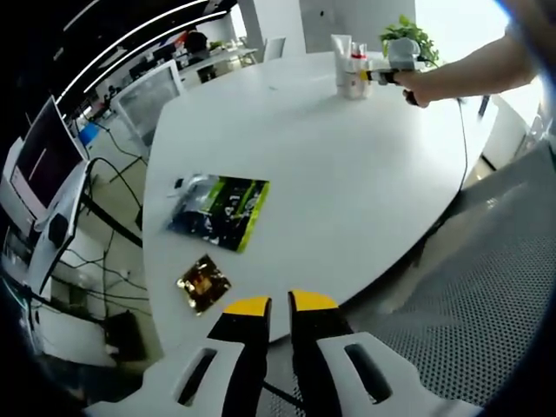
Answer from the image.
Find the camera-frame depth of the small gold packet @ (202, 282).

21 cm

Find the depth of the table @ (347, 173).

27 cm

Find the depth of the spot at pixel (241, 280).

20 cm

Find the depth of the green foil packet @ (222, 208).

26 cm

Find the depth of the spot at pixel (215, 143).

37 cm

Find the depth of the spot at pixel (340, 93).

42 cm

